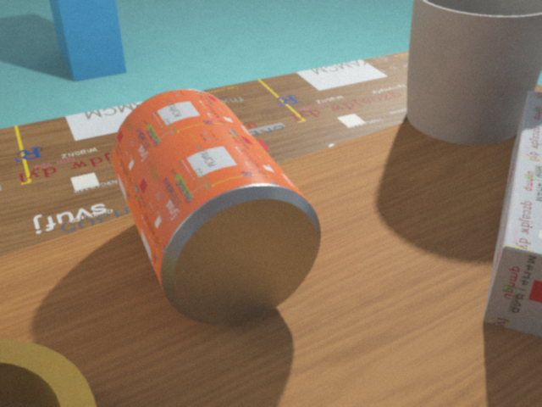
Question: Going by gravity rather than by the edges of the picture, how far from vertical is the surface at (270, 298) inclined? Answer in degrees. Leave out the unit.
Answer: 0

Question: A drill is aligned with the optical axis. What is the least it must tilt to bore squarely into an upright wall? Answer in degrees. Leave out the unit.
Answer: 35

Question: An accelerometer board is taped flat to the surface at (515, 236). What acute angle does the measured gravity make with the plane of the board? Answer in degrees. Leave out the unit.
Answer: 90

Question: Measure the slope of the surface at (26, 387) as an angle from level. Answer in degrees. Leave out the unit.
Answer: 90

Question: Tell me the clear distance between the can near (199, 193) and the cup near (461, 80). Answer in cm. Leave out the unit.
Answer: 14.3

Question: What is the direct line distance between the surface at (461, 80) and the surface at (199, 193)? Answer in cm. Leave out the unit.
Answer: 22.4

